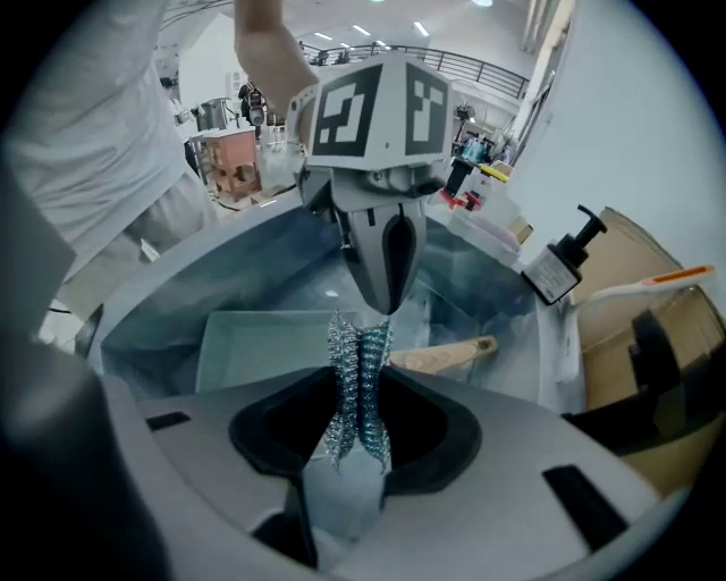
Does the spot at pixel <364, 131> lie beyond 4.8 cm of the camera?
Yes

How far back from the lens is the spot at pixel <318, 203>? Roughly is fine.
The spot at pixel <318, 203> is at a depth of 13 cm.

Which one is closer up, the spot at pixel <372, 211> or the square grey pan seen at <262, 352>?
Of the spot at pixel <372, 211> and the square grey pan seen at <262, 352>, the one in front from the camera's view is the spot at pixel <372, 211>.

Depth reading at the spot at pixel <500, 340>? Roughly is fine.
The z-distance from the camera to the spot at pixel <500, 340> is 21 cm.

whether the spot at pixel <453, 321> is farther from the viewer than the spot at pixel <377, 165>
Yes

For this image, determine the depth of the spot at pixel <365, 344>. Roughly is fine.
The spot at pixel <365, 344> has a depth from the camera of 10 cm.

